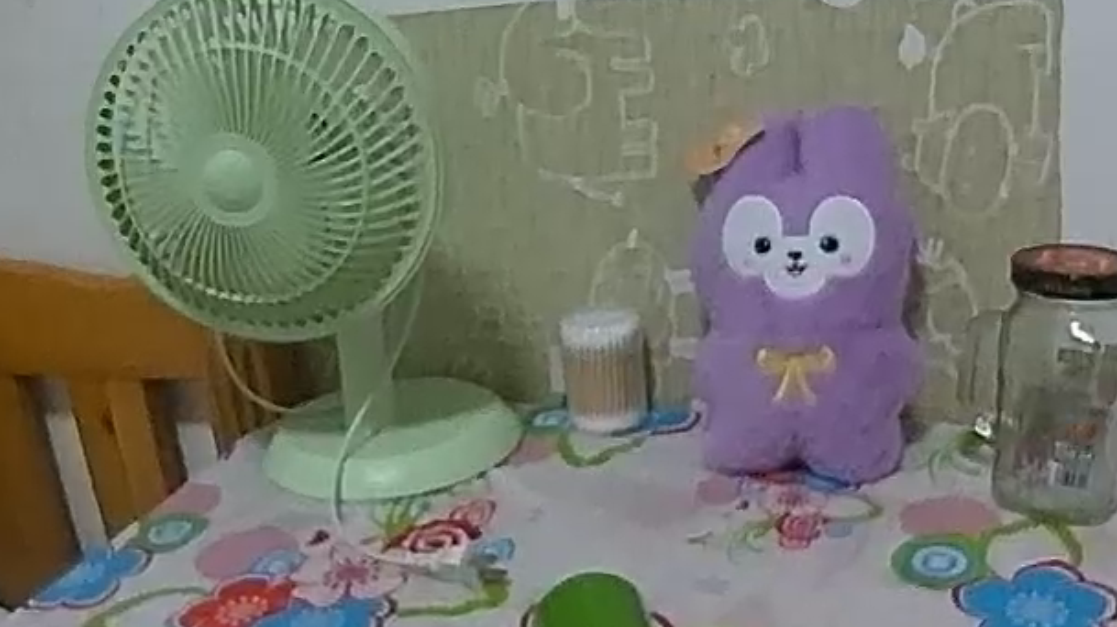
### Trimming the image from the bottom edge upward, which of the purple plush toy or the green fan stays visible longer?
the green fan

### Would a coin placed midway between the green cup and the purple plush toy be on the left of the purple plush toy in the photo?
yes

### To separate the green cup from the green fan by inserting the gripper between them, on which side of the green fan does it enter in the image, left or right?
right

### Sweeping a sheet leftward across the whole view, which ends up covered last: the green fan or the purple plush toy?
the green fan

